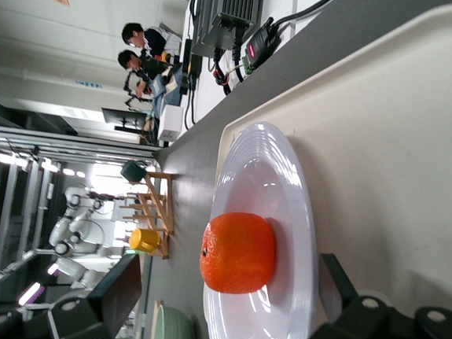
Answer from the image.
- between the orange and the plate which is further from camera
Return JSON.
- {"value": "plate"}
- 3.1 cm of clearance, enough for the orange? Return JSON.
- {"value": false}
